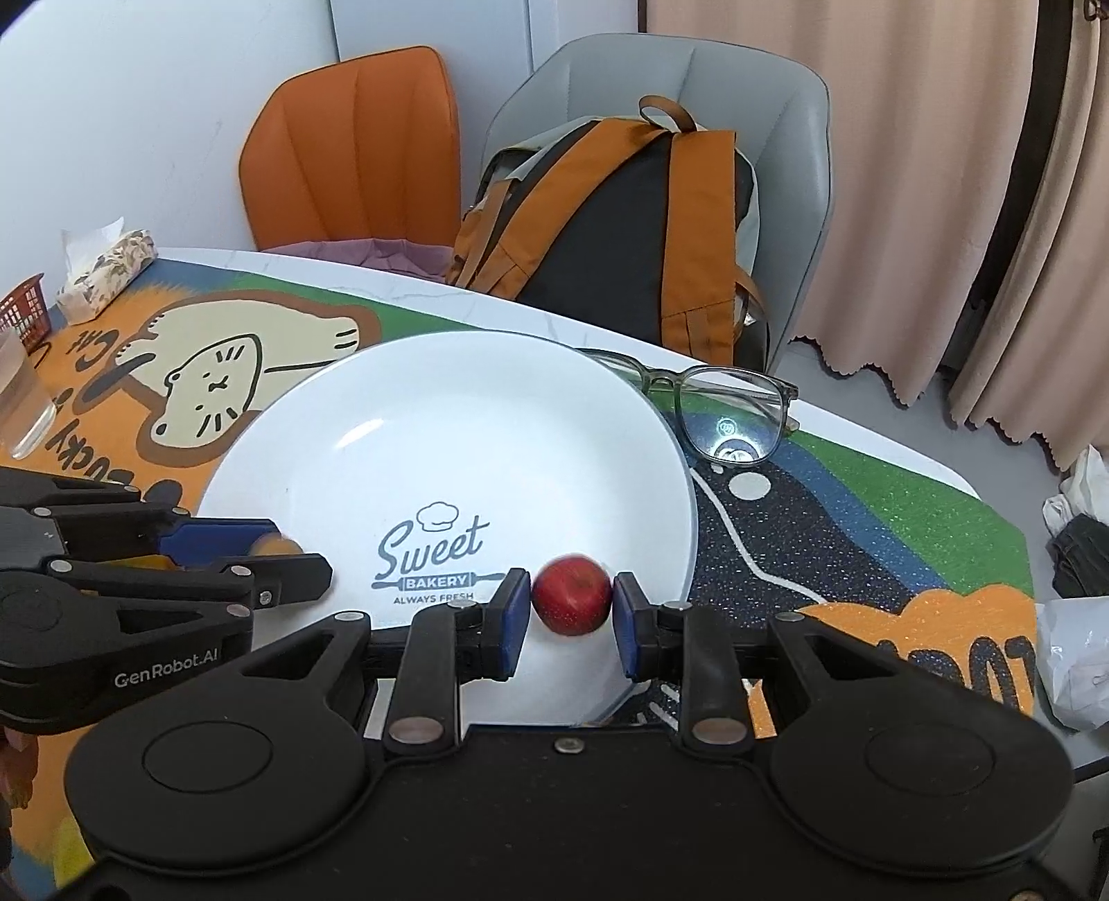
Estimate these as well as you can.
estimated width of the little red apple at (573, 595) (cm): 2.2
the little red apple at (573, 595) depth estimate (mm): 134
